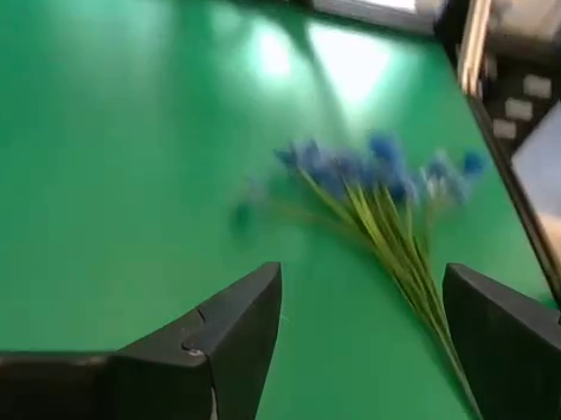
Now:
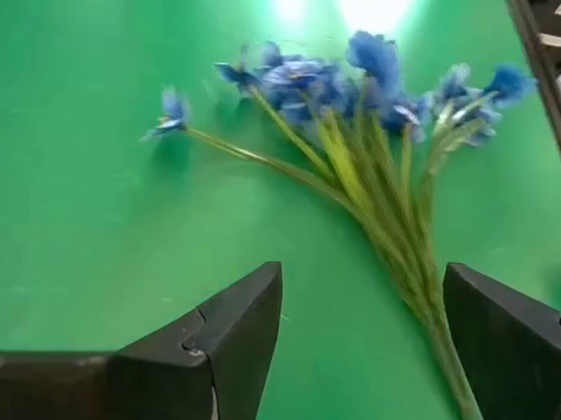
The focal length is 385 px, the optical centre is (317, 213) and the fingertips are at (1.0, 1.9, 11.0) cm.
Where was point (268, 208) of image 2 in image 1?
[311, 250]
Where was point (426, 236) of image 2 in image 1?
[428, 268]
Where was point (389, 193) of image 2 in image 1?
[399, 237]
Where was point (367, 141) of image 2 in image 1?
[381, 200]
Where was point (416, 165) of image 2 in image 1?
[415, 218]
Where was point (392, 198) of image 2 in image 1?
[401, 240]
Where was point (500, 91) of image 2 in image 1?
[469, 168]
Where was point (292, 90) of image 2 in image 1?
[329, 168]
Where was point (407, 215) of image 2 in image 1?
[414, 254]
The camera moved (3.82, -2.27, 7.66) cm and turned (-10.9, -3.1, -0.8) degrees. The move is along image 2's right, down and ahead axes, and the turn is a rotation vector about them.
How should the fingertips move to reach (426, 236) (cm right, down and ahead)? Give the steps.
In image 1: (428, 268)
Lens distortion: small
Without the rotation = (428, 268) rotated by (10.9, 3.1, 0.8) degrees = (450, 196)
Parallax in y = 196 - 236 = -40 px
Pixels from centre = 196 - 213 = -17 px
Depth = (focal length * move down - pixels from centre * move ahead) / parallax = (385 * (-2.27) - (-17) * 7.66) / (-40) = (-873.95 - (-130.22)) / (-40) = -743.73 / (-40) = 18.6 cm
Right of the camera = (x - centre x) * depth / focal length = (426 - 317) * 18.6 / 385 = 5.3 cm
Down from the camera = (y - centre y) * depth / focal length = (236 - 213) * 18.6 / 385 = 1.1 cm
From the fingertips = (right, down, depth) - fingertips = (5.3, 1.1, 18.6) - (1.0, 1.9, 11.0) = (4.3, -0.8, 7.6) cm
Between the fingers? no
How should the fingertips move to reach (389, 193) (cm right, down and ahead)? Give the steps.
In image 1: (399, 237)
Lens distortion: small
Without the rotation = (399, 237) rotated by (10.9, 3.1, 0.8) degrees = (422, 165)
Parallax in x = 422 - 389 = 33 px
Pixels from centre = 422 - 317 = 105 px
Depth = (focal length * move right - pixels from centre * move ahead) / parallax = (385 * 3.82 - 105 * 7.66) / 33 = (1470.7 - 804.3) / 33 = 666.4 / 33 = 20.2 cm
Right of the camera = (x - centre x) * depth / focal length = (389 - 317) * 20.2 / 385 = 3.8 cm
Down from the camera = (y - centre y) * depth / focal length = (193 - 213) * 20.2 / 385 = -1.0 cm
From the fingertips = (right, down, depth) - fingertips = (3.8, -1.0, 20.2) - (1.0, 1.9, 11.0) = (2.8, -2.9, 9.2) cm
Between the fingers? no
